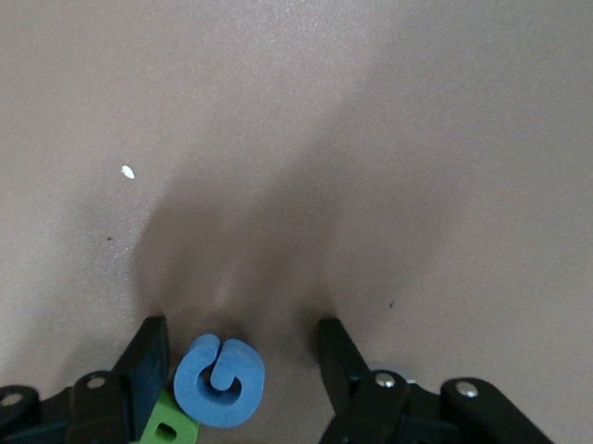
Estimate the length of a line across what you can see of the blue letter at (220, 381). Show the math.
True span ≈ 3.1 cm
Edges: (176, 372), (263, 391)
Span in pixels = sqrt((263 - 176)^2 + (391 - 372)^2) = 89 px
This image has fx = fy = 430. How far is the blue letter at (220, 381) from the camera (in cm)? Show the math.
Depth = focal length * true span / span in pixels = 430 * 3.1 / 89 = 15.0 cm
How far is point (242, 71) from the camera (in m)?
0.14
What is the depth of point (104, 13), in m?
0.14
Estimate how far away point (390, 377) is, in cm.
11.3
